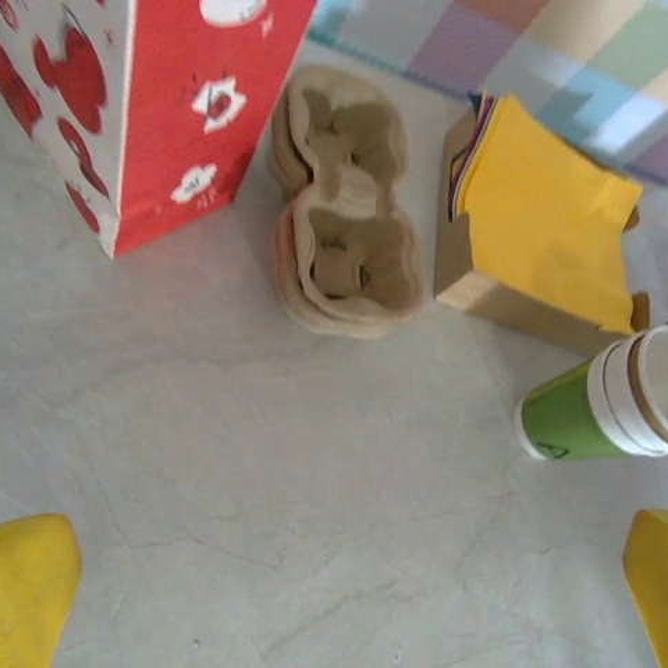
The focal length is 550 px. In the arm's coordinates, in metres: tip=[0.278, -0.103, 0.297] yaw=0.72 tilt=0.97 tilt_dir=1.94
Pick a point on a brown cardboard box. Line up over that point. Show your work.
Brown cardboard box: pixel (462, 288)
Spot straight below the gripper: (137, 572)
Offset right in the image ≈ 0.231 m
Offset up in the image ≈ 0.226 m
Image right, in the arm's axes = (cos(yaw), sin(yaw)) = (cos(0.72), sin(0.72)) = (0.752, 0.659)
Image up, in the arm's axes = (-sin(yaw), cos(yaw)) = (-0.659, 0.752)
Move = offset right × image right + offset up × image up = 0.231 × (0.752, 0.659) + 0.226 × (-0.659, 0.752) = (0.025, 0.322) m
Target = tip + move = (0.278, -0.103) + (0.025, 0.322) = (0.303, 0.219) m
Length of the move = √(0.025² + 0.322²) = 0.323 m
Lined up already (within 0.02 m)? 0.323 ≥ 0.02, so no
